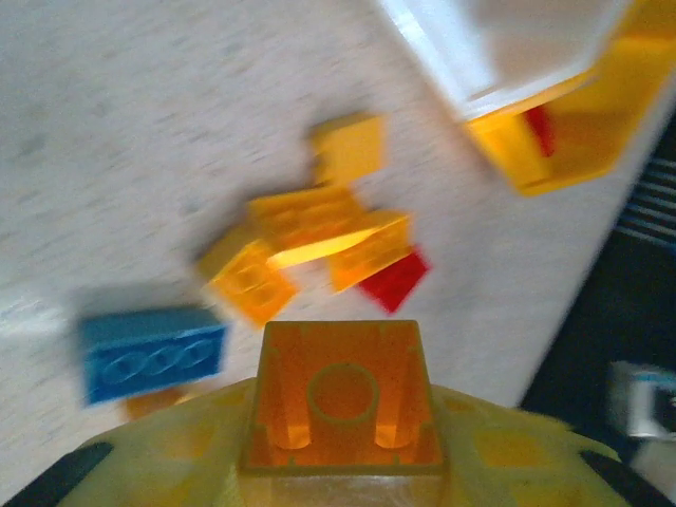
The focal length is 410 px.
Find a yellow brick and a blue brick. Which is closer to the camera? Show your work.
Yellow brick: pixel (349, 143), depth ~ 21.7 cm
Blue brick: pixel (139, 353), depth ~ 18.4 cm
Comparison: 18.4 < 21.7
Closer: blue brick
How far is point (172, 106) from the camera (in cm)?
17.0
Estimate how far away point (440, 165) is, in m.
0.30
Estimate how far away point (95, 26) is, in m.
0.14
